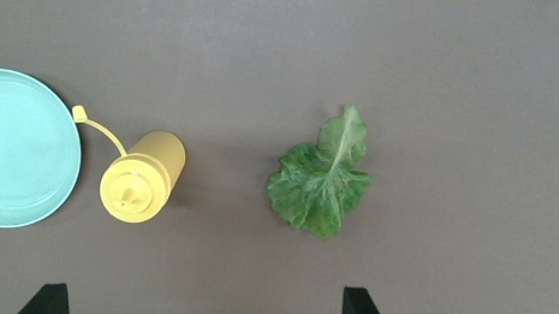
Operator: Facing the camera, which way do I nudge the yellow plastic squeeze bottle at (137, 182) so it gets nearer the leaf, my right or left?
Robot: Left
Operator: If a reach ended at the yellow plastic squeeze bottle at (137, 182) instead of the leaf, which way must the arm go to fix it, right or left?
Robot: Right
